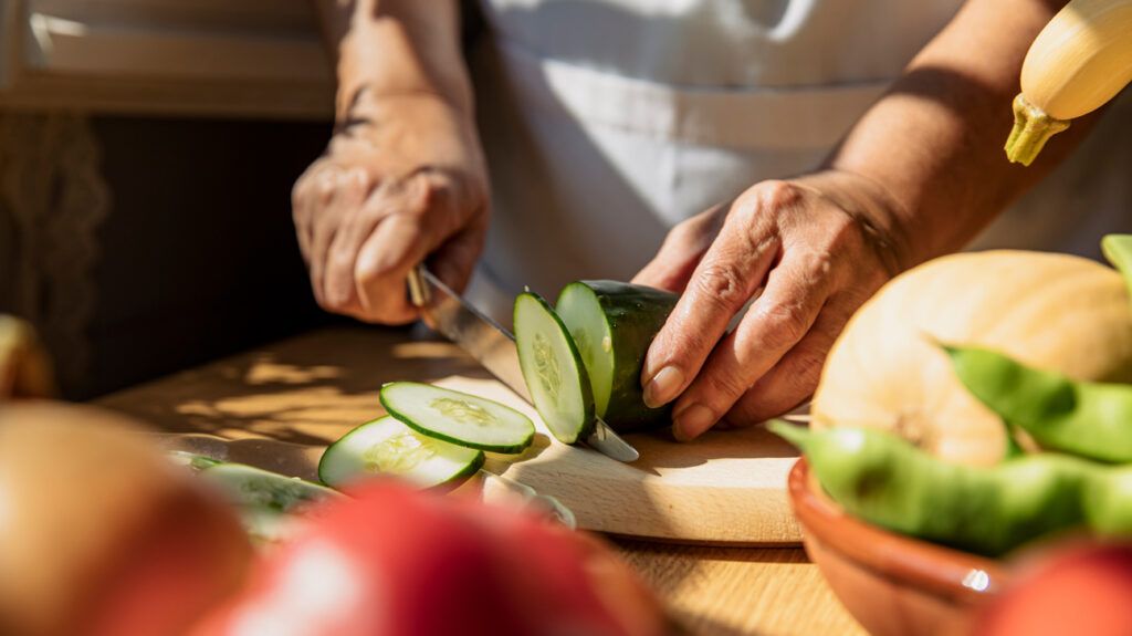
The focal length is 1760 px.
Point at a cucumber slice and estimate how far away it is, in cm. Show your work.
Pixel: (396, 456)
Edges: (323, 454), (482, 459)
Apparent size = √((482 − 323)² + (459 − 454)²) = 159 px
Actual size ≈ 5.8 cm
Distance from the camera = focal length × actual size / apparent size = 1760 × 5.8 / 159 = 64.2 cm
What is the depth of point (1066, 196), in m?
0.90
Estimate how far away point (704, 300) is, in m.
0.69
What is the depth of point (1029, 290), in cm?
47.6
